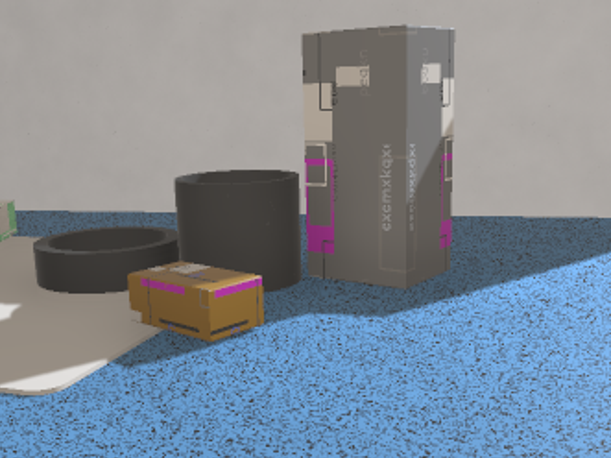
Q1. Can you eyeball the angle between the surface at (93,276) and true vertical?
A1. 0 deg

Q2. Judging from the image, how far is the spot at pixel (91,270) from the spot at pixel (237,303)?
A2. 13 centimetres

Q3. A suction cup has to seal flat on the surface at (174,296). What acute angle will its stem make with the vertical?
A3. 90 deg

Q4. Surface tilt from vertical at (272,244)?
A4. 0 deg

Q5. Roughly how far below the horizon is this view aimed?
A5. 10 deg

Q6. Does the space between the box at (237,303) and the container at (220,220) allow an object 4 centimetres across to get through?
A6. No

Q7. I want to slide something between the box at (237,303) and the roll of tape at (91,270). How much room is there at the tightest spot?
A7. 5 centimetres

